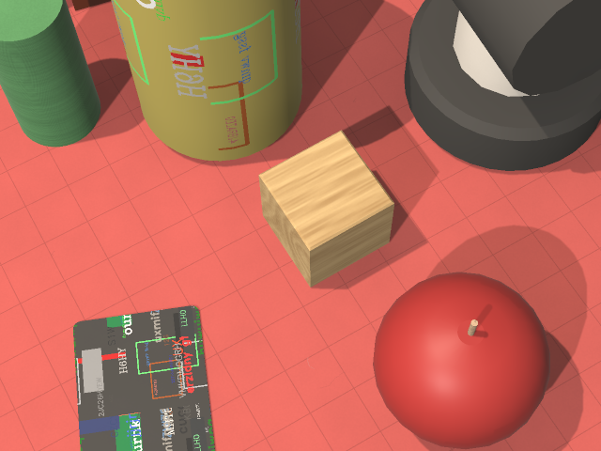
(1) Compute the depth of the spot at pixel (70,39) in camera coordinates. Tell me briefly.
Solution: The camera is 0.454 metres from the spot at pixel (70,39).
(2) What's the depth of the cube located at (326,208) in this frame? Tell me briefly.
Solution: About 0.445 metres.
(3) Estimate the distance from the camera to the spot at pixel (456,436). Tell me briefly.
Solution: Close to 0.405 metres.
(4) What's the z-distance of the spot at pixel (181,201) from the camera? Tell me briefly.
Solution: 0.493 metres from the camera.
(5) I'd like the distance from the camera to the spot at pixel (127,106). Tell me briefly.
Solution: Somewhere near 0.515 metres.
